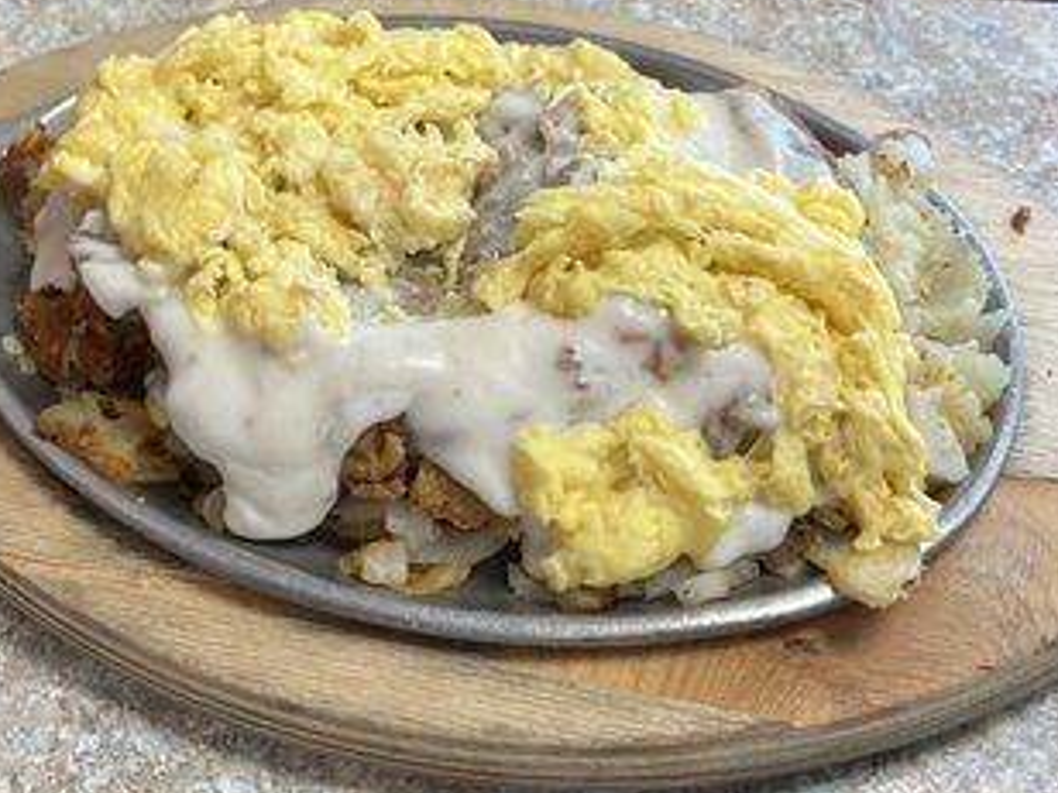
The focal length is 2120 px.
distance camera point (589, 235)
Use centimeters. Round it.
I'd say 45cm.

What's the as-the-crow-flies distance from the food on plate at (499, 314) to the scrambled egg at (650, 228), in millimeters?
Just about 38mm.

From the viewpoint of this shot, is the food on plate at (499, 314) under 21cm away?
nope

